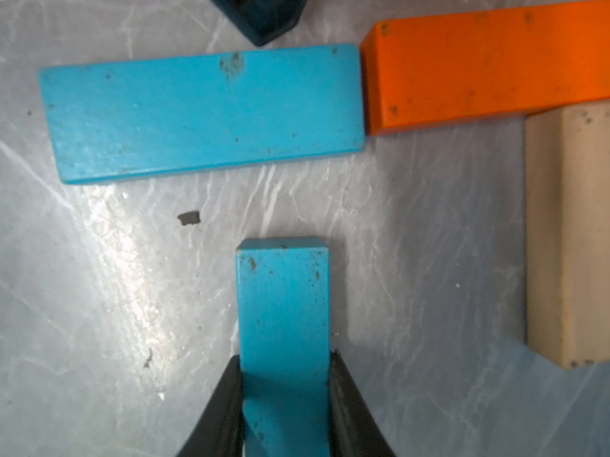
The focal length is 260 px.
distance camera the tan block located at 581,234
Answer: 9.6 cm
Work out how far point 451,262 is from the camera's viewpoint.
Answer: 10.7 cm
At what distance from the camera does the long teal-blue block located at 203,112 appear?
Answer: 7.1 cm
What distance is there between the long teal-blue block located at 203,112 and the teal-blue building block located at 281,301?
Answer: 5.7 cm
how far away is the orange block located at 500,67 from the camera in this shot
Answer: 8.4 cm
